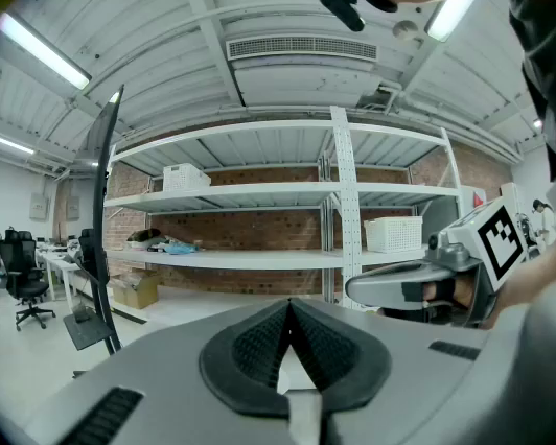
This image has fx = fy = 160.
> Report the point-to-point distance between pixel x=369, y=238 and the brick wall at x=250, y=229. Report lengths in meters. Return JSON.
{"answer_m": 1.05}
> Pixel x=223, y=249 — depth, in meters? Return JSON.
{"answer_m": 1.52}
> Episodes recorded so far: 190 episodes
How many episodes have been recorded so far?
190 episodes so far.
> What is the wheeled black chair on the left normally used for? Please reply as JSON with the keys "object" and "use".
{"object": "office chair", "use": "sitting at a desk"}
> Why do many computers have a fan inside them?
A fan moves air over the hot parts so that the computer doesn't overheat.
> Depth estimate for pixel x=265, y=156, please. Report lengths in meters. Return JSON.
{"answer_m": 1.36}
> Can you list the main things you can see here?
I can see white metal shelves, white baskets, a cardboard box, a black office chair, a brick wall, ceiling lights and a gripper with a black-and-white marker.
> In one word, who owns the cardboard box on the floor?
Unknown
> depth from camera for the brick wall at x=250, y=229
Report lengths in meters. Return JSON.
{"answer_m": 1.52}
